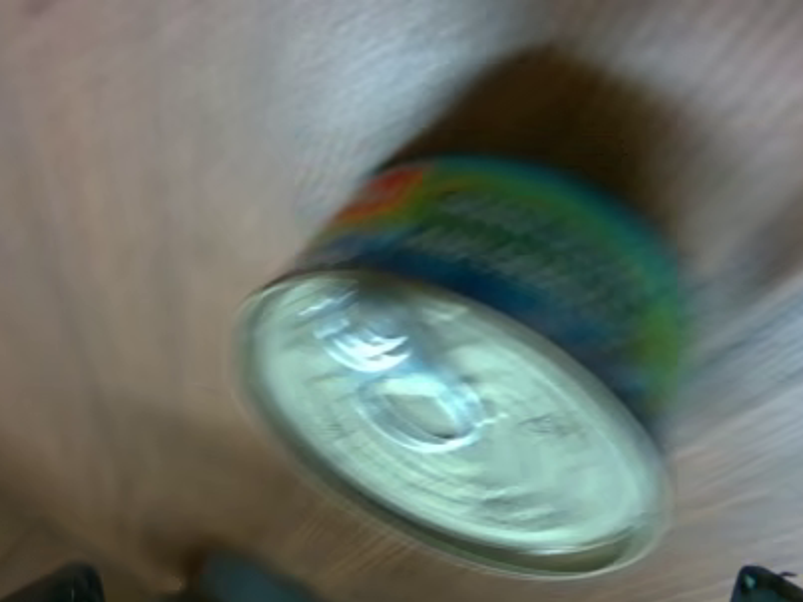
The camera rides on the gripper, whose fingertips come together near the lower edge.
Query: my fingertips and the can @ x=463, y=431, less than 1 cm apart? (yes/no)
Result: No.
